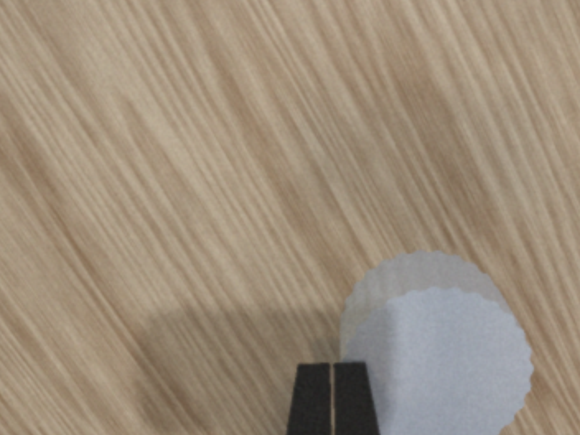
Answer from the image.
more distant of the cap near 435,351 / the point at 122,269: The point at 122,269
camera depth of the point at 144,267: 20.0 centimeters
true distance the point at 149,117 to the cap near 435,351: 10.5 centimeters
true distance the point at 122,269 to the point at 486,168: 11.6 centimeters
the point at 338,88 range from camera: 17.9 centimeters
